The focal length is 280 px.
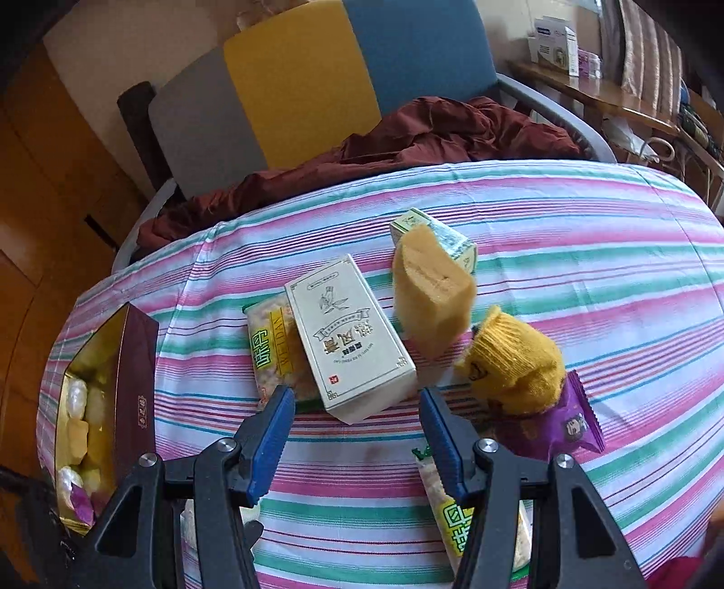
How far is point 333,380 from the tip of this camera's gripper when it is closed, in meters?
0.023

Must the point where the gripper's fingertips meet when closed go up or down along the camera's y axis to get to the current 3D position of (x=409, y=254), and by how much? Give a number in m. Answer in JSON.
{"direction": "up", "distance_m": 0.074}

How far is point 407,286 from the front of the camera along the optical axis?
0.536 ft

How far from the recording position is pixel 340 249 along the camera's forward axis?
26.9cm

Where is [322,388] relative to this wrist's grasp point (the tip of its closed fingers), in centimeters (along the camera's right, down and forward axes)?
(-2.0, 0.3, 1.8)

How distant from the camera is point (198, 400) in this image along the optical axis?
0.723 feet

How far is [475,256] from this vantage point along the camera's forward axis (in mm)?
202

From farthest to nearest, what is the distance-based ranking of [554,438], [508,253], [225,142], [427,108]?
[225,142], [427,108], [508,253], [554,438]

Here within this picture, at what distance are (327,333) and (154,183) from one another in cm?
121.0

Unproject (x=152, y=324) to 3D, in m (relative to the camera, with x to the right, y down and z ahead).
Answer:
(-0.258, 0.010, 0.283)

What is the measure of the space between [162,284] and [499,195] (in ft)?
1.538

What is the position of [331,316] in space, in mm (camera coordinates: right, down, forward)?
(-15, 0, 170)

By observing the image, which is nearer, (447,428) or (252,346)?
(447,428)

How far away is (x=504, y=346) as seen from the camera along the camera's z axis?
124 mm

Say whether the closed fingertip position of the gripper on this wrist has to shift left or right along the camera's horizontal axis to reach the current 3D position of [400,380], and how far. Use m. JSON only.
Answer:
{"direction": "right", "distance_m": 0.022}

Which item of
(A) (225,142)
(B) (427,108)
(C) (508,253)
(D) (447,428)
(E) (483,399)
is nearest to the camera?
(D) (447,428)

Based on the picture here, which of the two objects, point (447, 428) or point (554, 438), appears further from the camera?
point (554, 438)

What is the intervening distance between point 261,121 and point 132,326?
72.2cm

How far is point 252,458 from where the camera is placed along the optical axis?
0.070 m

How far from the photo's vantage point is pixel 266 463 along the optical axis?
0.251 ft

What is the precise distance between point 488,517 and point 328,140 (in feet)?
2.883

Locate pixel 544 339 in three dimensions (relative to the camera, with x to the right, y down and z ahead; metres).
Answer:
(0.103, 0.012, 0.127)

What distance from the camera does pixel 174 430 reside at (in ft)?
0.704

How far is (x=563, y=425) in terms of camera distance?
114mm

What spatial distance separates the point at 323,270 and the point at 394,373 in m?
0.089

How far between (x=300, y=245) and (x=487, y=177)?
0.232 m

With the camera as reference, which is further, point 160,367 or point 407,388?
point 160,367
